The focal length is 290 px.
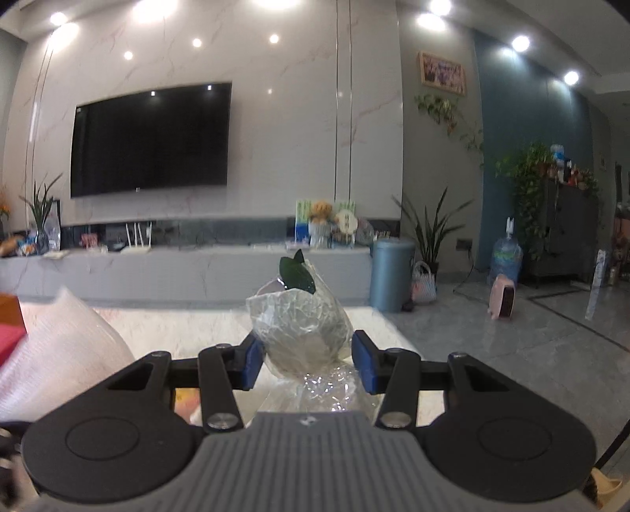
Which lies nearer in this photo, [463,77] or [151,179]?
[151,179]

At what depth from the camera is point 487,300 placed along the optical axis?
5.576ft

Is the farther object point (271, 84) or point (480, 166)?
point (480, 166)

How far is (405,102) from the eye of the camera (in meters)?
1.789

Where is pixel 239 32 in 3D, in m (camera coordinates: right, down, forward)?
(-0.479, -1.567, 1.486)

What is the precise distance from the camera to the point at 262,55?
1.557 m

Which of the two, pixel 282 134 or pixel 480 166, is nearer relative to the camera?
pixel 282 134

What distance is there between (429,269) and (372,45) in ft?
5.262

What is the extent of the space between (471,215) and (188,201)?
6.746 feet

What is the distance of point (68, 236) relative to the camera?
1.616 meters

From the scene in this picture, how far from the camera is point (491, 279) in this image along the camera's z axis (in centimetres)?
205.4

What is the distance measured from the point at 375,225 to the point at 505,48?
2.318 m

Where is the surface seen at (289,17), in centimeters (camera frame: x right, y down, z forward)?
(-14.9, -171.8, 150.2)

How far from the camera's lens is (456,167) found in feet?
6.349

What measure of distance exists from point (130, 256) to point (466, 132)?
2.484 m

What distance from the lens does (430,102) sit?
1800 mm

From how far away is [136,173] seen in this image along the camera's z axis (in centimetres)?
152.2

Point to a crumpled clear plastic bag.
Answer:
[301, 327]
